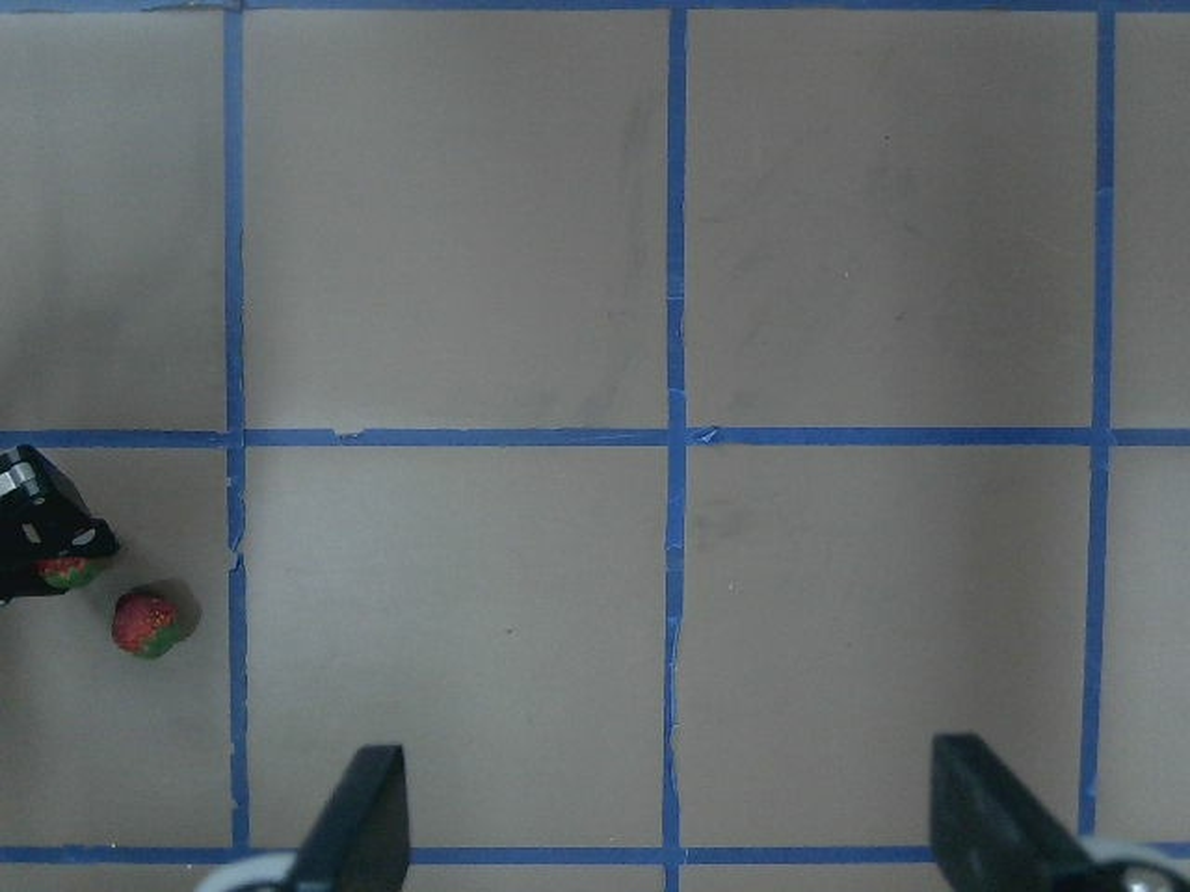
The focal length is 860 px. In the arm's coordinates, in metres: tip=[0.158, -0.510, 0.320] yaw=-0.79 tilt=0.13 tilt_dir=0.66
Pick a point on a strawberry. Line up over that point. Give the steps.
Strawberry: at (145, 627)
Spot straight below the gripper: (618, 564)
Offset right in the picture: about -0.249 m
Offset up in the picture: about -0.024 m
Picture right, in the arm's axes = (cos(yaw), sin(yaw)) = (cos(-0.79), sin(-0.79)) = (0.704, -0.710)
Picture up, in the arm's axes = (-sin(yaw), cos(yaw)) = (0.710, 0.704)
Move = offset right * picture right + offset up * picture up = -0.249 * (0.704, -0.710) + (-0.024) * (0.710, 0.704) = (-0.192, 0.160) m
Goal = tip + move = (0.158, -0.510) + (-0.192, 0.160) = (-0.034, -0.350) m
Distance to move = sqrt((-0.192)^2 + 0.160^2) = 0.250 m
Lined up before moving (within 0.02 m)? 0.250 >= 0.02, so no
